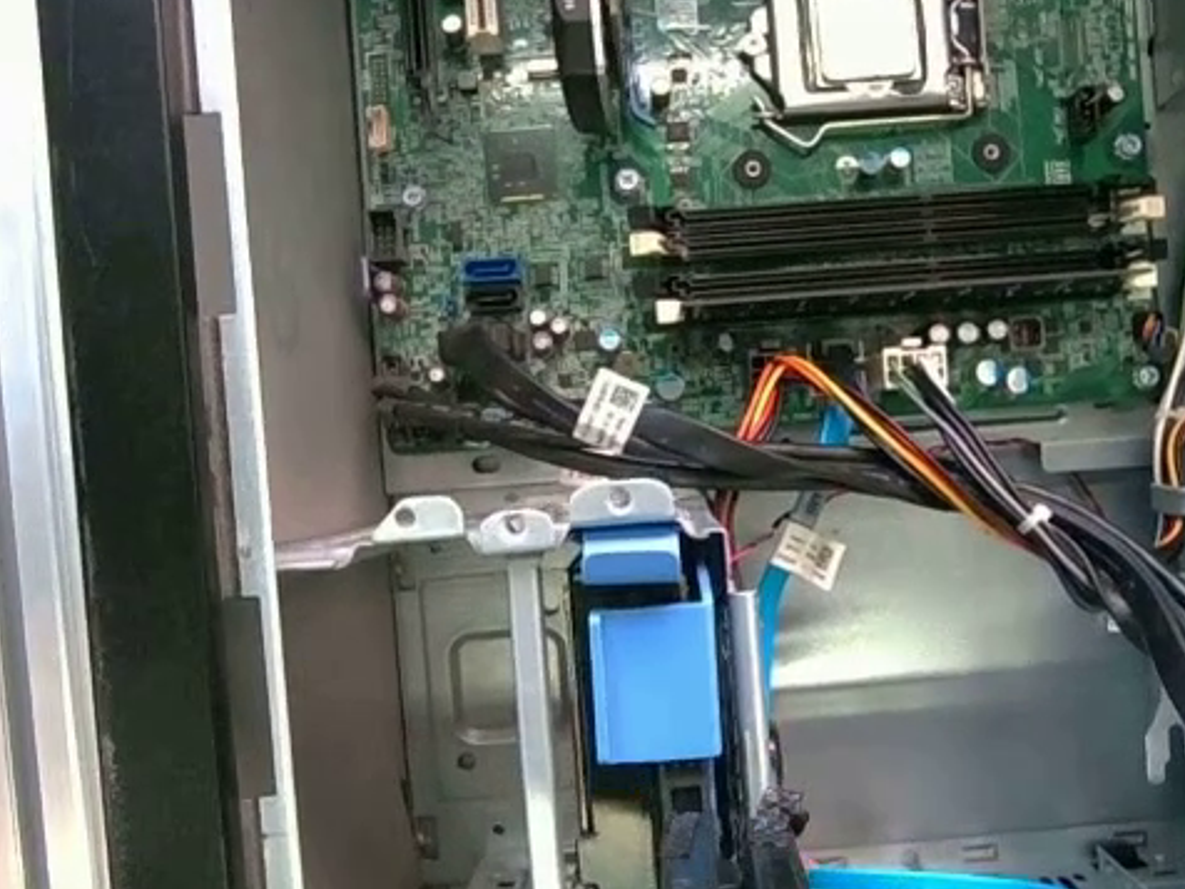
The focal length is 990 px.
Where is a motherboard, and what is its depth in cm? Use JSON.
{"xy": [705, 118], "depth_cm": 30.4}
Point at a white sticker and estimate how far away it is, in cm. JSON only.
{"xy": [616, 399], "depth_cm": 23.3}
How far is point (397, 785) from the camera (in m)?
0.295
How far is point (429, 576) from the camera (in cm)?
31.8
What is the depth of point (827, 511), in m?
0.323
